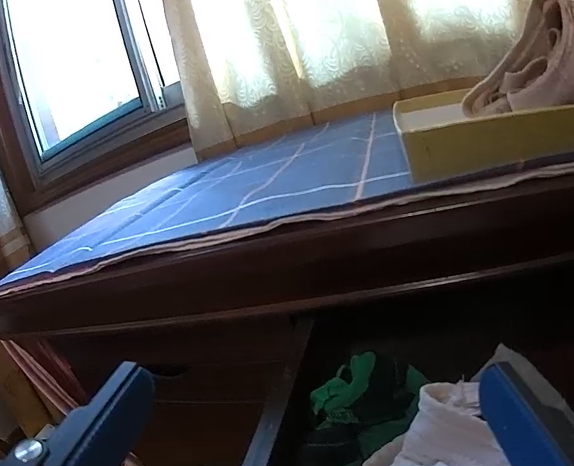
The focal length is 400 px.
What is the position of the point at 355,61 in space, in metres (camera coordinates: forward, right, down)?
(0.689, 0.124, -0.325)

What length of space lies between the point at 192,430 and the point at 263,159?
1.143 feet

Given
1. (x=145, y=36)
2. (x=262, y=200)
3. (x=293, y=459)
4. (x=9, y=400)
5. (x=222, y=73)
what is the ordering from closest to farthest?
(x=293, y=459), (x=262, y=200), (x=222, y=73), (x=145, y=36), (x=9, y=400)

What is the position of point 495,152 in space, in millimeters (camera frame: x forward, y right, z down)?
(183, 108, -44)

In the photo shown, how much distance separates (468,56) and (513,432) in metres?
0.723

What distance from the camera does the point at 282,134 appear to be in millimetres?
787

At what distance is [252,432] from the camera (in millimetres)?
356

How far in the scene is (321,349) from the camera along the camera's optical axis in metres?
0.238

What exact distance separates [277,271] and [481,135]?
0.136 metres

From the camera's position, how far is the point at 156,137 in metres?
0.900

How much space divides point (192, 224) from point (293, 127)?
1.767 ft

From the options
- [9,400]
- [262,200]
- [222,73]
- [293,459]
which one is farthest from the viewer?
[9,400]

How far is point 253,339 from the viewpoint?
0.297 metres

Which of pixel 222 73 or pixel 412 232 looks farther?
pixel 222 73

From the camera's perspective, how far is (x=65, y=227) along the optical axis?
110.3cm

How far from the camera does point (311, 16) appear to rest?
0.669 metres

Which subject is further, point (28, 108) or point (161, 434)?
point (28, 108)

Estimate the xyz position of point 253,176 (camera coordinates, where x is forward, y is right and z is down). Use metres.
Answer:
(0.407, -0.035, -0.059)

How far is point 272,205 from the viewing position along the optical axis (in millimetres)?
254

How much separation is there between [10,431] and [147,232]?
145.4 centimetres

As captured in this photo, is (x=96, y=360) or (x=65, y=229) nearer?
(x=96, y=360)

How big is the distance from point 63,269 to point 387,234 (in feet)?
0.824

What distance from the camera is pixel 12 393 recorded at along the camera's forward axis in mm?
1061
